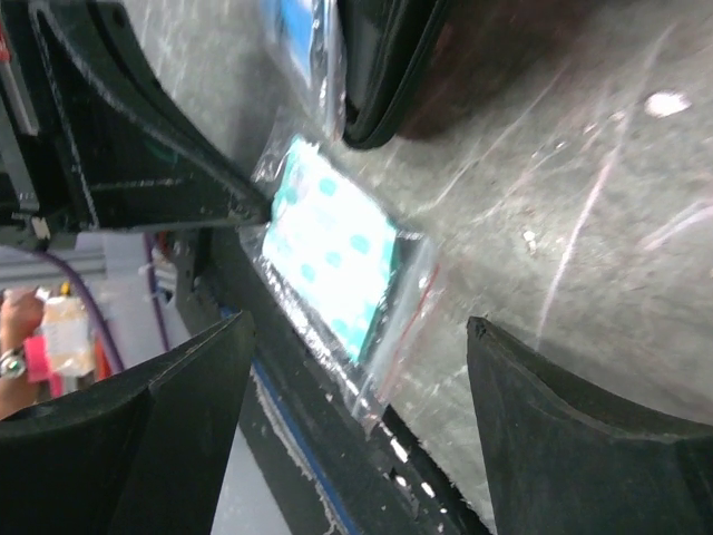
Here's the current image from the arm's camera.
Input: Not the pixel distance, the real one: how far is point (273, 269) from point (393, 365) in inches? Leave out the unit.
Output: 4.1
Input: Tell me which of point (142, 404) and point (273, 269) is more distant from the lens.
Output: point (273, 269)
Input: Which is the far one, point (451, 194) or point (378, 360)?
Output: point (378, 360)
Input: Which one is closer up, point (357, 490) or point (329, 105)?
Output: point (329, 105)
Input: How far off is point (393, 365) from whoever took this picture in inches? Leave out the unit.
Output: 7.4
